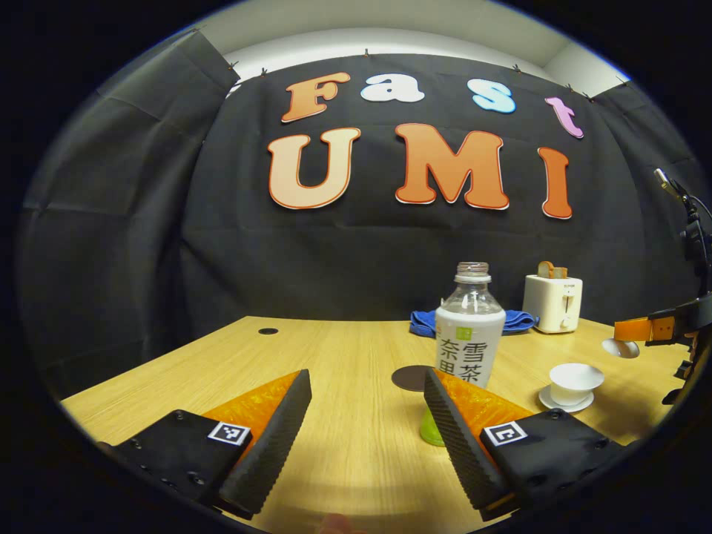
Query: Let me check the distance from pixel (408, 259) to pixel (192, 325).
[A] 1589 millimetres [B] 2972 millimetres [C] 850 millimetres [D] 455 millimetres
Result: [C]
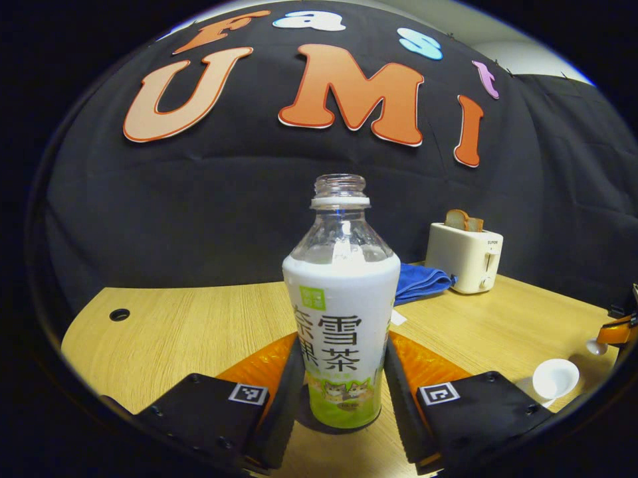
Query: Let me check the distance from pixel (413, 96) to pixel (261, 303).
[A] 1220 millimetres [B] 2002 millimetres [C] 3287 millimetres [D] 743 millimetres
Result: [D]
